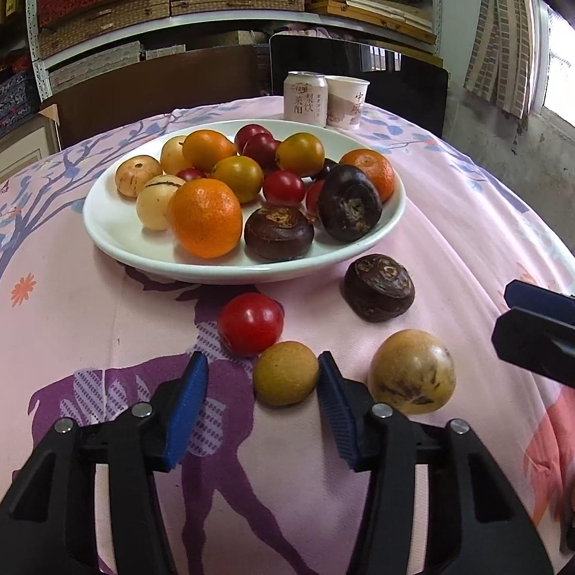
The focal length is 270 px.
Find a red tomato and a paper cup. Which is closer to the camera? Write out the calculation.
Red tomato: pixel (251, 320), depth ≈ 11.7 cm
Paper cup: pixel (347, 92), depth ≈ 30.4 cm
Compare the depths: 11.7 < 30.4
Answer: red tomato
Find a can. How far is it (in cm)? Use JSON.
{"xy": [305, 90], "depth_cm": 29.6}
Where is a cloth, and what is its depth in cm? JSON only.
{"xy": [35, 328], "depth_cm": 14.1}
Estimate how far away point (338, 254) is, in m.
0.124
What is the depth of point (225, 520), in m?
0.083
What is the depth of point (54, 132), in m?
0.680
